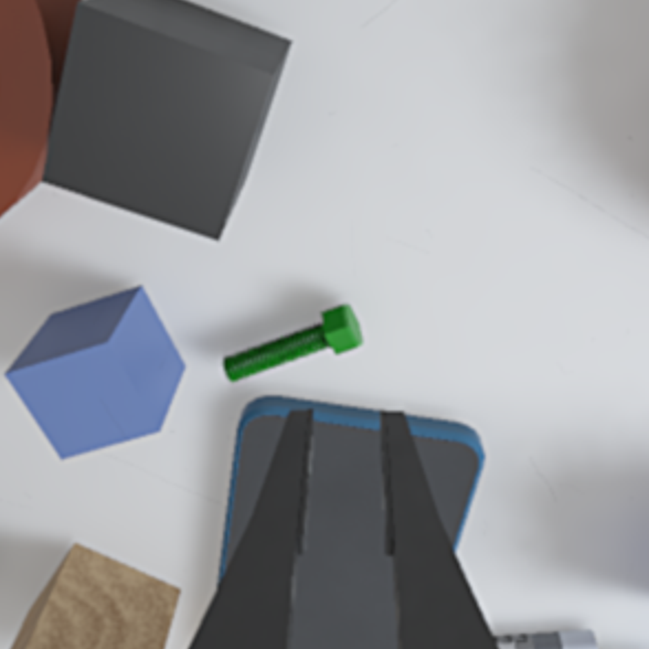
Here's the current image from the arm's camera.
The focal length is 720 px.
(1) depth check: the phone at pixel (347, 524) vs the block at pixel (162, 107), which is farther
Solution: the phone
(2) depth check: the spot at pixel (347, 347) vs the spot at pixel (294, 71), which is farther
Solution: the spot at pixel (347, 347)
(3) depth check: the bolt at pixel (299, 343) vs the spot at pixel (621, 38), which is farther
Solution: the bolt at pixel (299, 343)
(4) depth check: the spot at pixel (634, 499) vs the spot at pixel (396, 171), which is farther
Solution: the spot at pixel (634, 499)
(5) does the spot at pixel (323, 488) exceed 11 centimeters in distance from the camera
Solution: yes
